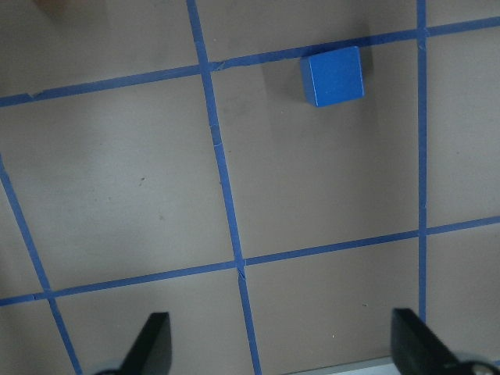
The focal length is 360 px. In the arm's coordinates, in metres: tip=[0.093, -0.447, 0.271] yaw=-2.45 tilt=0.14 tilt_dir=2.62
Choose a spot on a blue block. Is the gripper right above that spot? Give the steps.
Blue block: pixel (332, 76)
Where the gripper would land: (249, 179)
Error right in the picture ≈ 0.081 m
Error up in the picture ≈ 0.112 m
Picture right, in the arm's axes = (cos(yaw), sin(yaw)) = (cos(-2.45), sin(-2.45)) = (-0.770, -0.638)
Picture up, in the arm's axes = (-sin(yaw), cos(yaw)) = (0.638, -0.770)
Move = error right × picture right + error up × picture up = 0.081 × (-0.770, -0.638) + 0.112 × (0.638, -0.770) = (0.009, -0.138) m
New position = tip + move = (0.093, -0.447) + (0.009, -0.138) = (0.102, -0.585) m
Distance to move = √(0.009² + (-0.138)²) = 0.138 m
Lined up (within 0.02 m)? 0.138 ≥ 0.02, so no
